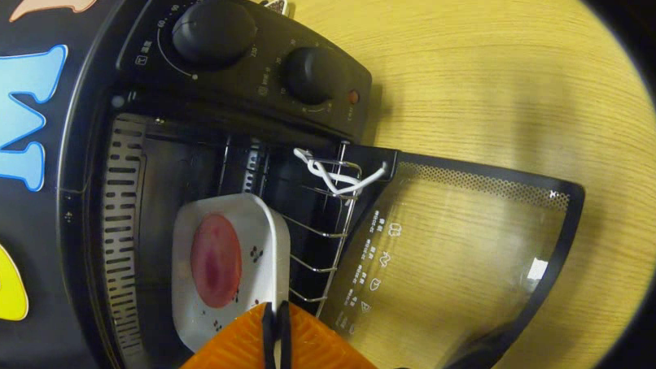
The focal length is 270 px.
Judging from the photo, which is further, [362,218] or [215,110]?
[362,218]

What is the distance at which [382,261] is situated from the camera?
0.184m

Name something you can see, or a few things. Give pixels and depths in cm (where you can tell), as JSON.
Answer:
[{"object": "pale wooden tabletop", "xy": [487, 47]}, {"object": "black toaster oven", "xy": [211, 145]}, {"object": "white rounded-square plate", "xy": [231, 266], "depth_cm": 17.7}, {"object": "white cord", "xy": [337, 177]}, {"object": "glass door", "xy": [455, 258]}, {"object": "wire rack", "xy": [329, 226]}]

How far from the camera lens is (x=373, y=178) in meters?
0.140

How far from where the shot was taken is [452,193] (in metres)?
0.162

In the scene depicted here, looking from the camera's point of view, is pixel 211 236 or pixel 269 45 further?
pixel 211 236

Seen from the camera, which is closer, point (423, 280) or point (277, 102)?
point (277, 102)

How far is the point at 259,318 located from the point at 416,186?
5.36 inches

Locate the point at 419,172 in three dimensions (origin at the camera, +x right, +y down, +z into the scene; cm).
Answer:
(6.4, -1.0, 17.7)

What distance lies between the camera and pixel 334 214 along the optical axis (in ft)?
0.564

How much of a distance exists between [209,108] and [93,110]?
5.4cm

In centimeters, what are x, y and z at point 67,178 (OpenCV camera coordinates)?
(-10.0, -0.6, 6.7)

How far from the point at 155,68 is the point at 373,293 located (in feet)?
0.683

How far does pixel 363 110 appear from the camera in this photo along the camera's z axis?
0.600 ft

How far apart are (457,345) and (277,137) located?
19.8cm

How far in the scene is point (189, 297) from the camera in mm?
200

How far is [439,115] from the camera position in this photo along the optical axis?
17.2 cm

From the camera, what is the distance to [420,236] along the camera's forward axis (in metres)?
0.170
